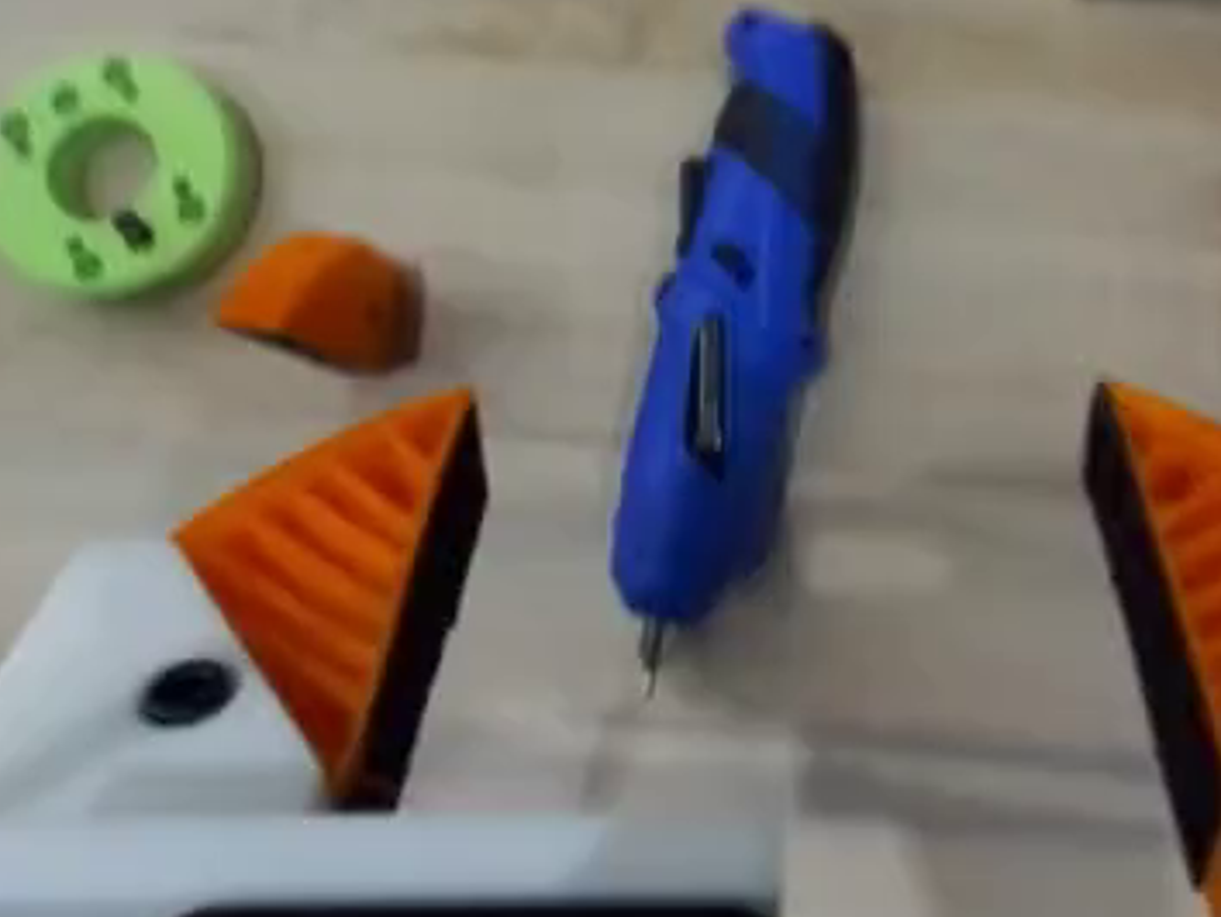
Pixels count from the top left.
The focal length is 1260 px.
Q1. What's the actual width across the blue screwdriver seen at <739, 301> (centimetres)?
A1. 5.0 cm

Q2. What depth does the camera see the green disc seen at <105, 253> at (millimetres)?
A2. 418 mm

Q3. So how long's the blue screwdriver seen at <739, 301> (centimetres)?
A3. 19.5 cm

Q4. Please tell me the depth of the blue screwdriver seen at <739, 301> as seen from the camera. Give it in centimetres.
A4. 38.9 cm

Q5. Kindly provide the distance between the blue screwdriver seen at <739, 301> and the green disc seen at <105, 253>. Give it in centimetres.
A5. 21.3 cm

